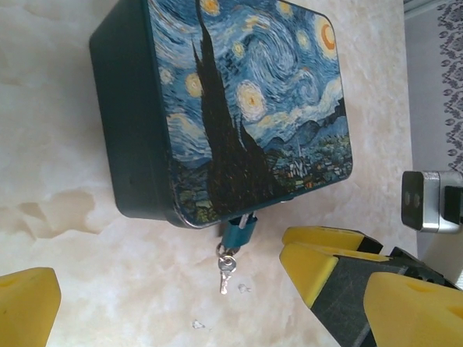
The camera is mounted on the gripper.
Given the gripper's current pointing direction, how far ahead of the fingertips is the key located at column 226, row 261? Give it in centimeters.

12.5 cm.

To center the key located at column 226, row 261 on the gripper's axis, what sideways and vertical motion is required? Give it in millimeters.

Right by 12 mm, then down by 102 mm.

